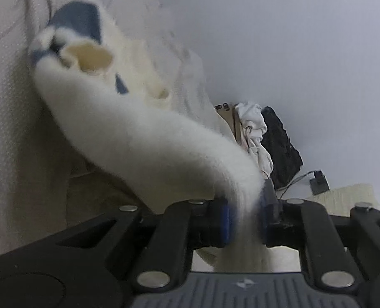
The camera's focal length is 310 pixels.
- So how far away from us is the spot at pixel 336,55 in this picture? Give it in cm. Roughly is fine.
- 141 centimetres
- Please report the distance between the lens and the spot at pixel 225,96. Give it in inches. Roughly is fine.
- 63 inches
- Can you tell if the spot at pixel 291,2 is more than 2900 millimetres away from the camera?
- no
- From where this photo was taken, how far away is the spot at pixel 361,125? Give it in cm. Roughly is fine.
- 164 centimetres
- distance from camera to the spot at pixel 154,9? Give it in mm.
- 883 millimetres
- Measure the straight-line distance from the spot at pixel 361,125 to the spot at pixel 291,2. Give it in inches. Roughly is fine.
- 34 inches
